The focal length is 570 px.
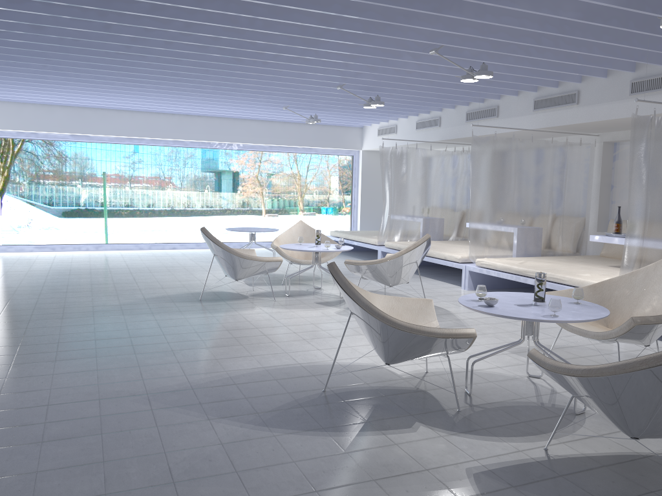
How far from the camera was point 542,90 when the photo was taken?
711 cm

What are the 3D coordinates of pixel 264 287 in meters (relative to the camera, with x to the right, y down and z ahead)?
(-0.79, 0.46, 6.80)

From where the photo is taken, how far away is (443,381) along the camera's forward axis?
355 centimetres

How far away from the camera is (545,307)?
3.23 metres

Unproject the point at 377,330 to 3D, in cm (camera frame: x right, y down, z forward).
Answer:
(24, 43, 303)

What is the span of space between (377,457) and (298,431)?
44cm

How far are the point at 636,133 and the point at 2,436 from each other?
4.96 m

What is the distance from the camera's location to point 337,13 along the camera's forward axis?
4.21 meters

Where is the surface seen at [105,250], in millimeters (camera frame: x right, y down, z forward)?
(-3987, 51, 10117)

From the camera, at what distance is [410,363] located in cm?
391

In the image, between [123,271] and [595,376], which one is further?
[123,271]

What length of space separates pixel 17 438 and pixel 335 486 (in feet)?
4.90

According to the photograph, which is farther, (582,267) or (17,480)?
(582,267)

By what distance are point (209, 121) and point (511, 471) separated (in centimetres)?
919

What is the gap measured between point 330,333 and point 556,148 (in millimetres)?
4369

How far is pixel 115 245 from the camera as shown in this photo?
10.2 metres

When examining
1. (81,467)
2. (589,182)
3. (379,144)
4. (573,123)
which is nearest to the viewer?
(81,467)

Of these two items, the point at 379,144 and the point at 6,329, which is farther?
the point at 379,144

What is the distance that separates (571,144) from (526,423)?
5.40 metres

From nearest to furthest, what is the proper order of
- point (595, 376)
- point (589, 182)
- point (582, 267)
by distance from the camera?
point (595, 376)
point (582, 267)
point (589, 182)

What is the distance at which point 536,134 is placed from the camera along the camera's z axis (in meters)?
7.92

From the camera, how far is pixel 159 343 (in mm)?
4257

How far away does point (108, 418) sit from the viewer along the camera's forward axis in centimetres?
286
